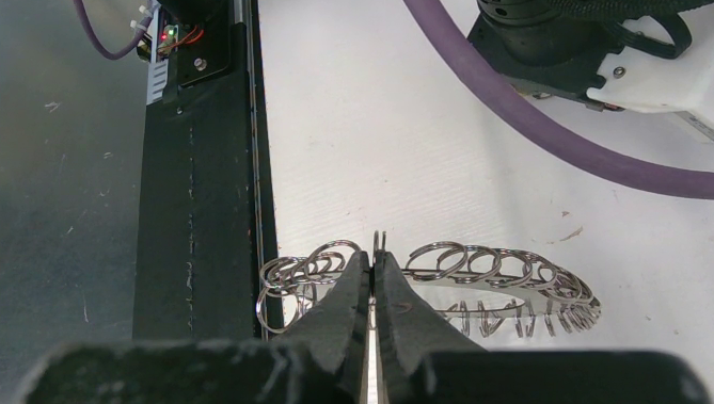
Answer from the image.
* **lens-to-point x=449, y=163 distance (inches):** 14.6
* **distance from camera to point x=167, y=152 (inches):** 19.3
* **camera range to point x=60, y=349 (inches):** 18.1
* **distance from point x=60, y=349 to point x=623, y=34 (inches):** 21.1
* **point-to-point distance point x=623, y=15–point x=167, y=152 (inches):** 17.2
* **point x=623, y=15 depth estimate (inches):** 7.0
* **point x=216, y=299 or point x=503, y=27 in front:** point x=503, y=27
* **point x=623, y=34 observed depth (inches):** 8.7
